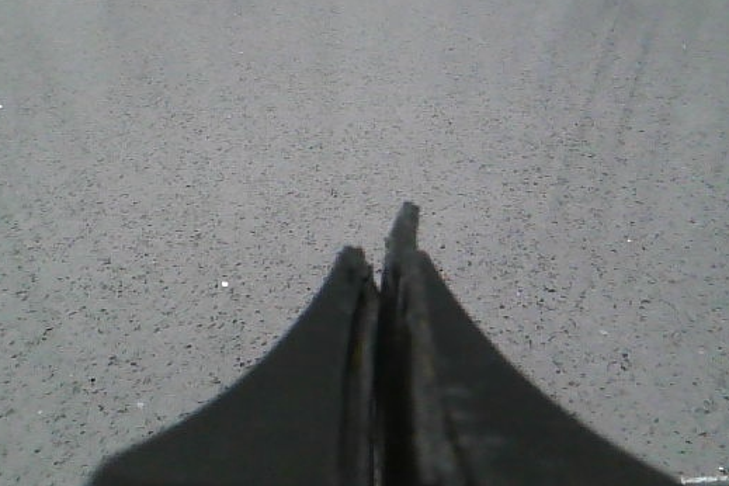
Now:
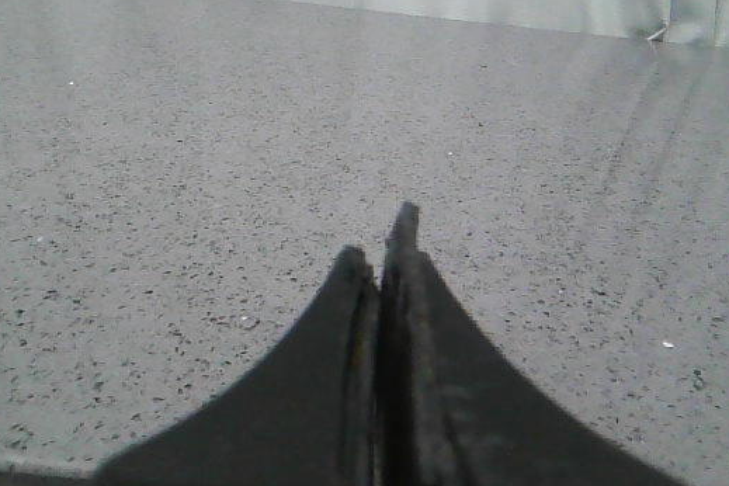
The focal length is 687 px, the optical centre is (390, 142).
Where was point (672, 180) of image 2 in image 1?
[619, 156]
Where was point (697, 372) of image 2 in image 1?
[627, 349]
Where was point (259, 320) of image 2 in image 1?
hidden
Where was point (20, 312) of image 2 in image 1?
[93, 376]
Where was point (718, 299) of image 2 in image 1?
[650, 276]
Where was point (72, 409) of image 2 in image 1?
hidden
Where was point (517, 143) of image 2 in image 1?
[484, 136]
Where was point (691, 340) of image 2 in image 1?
[625, 320]
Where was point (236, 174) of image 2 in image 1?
[242, 211]
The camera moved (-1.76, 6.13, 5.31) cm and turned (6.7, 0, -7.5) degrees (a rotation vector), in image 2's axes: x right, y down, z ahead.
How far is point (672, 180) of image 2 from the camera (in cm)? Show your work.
Same point in image 1: (619, 156)
Lens distortion: small
With the camera's turn undone = (619, 156) rotated by (-6.7, 0, 7.5) degrees = (613, 267)
Parallax in y = 267 - 180 = 87 px
Pixels from centre = 267 - 142 = 125 px
Depth = (focal length × move down - pixels from centre × move ahead) / parallax = (687 × 6.13 - 125 × 5.31) / 87 = (4211.31 - 663.75) / 87 = 3547.56 / 87 = 40.8 cm
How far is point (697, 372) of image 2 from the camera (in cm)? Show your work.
Same point in image 1: (627, 349)
Lens distortion: small
With the camera's turn undone = (627, 349) rotated by (-6.7, 0, 7.5) degrees = (602, 471)
Parallax in y = 471 - 372 = 99 px
Pixels from centre = 471 - 142 = 329 px
Depth = (focal length × move down - pixels from centre × move ahead) / parallax = (687 × 6.13 - 329 × 5.31) / 99 = (4211.31 - 1746.99) / 99 = 2464.32 / 99 = 24.9 cm
